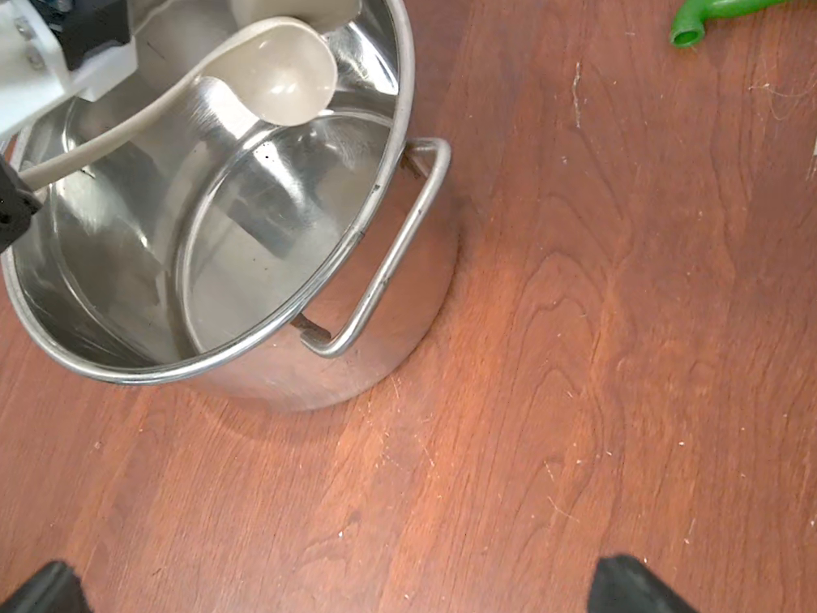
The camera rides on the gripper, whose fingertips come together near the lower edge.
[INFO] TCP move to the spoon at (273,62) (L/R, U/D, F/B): 52mm to the left, then 45mm up, then 346mm forward
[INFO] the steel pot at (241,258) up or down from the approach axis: down
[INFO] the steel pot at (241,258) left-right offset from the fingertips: 90mm to the left
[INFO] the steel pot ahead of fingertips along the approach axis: 359mm
